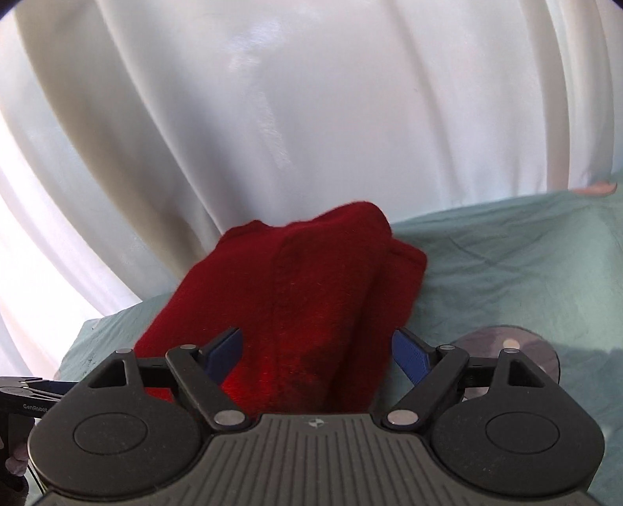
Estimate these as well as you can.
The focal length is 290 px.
Question: What is the depth value of the surface at column 137, row 311, in millimeters?
Answer: Around 559 millimetres.

Question: For this image, determine the depth of the surface at column 334, row 495. (Unit: millimeters)
Answer: Around 34 millimetres.

Question: Estimate the true distance between the surface at column 209, row 221 and the surface at column 182, row 87. (Unit: millimeters)
Answer: Around 199 millimetres.

Question: Need depth of the surface at column 501, row 49 from the camera. (Unit: millimeters)
Answer: Around 192 millimetres.

Question: Compared with the surface at column 159, row 45, is the surface at column 209, row 221 farther from the camera?
Answer: Yes.

Question: Which is closer to where the photo was taken from, the surface at column 182, row 87 or the surface at column 112, row 224?
Answer: The surface at column 182, row 87.

